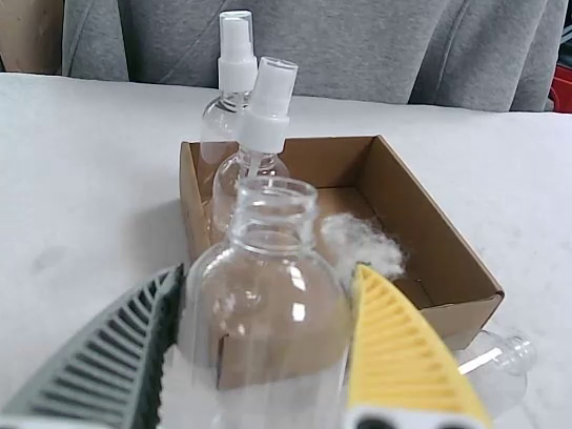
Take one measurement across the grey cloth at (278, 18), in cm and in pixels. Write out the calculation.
Real span ≈ 52.2 cm
Opposite edges: (64, 18), (563, 18)
Apparent span = 563 - 64 = 499 px
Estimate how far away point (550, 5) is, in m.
0.485
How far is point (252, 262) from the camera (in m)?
0.114
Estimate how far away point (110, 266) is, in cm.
30.6
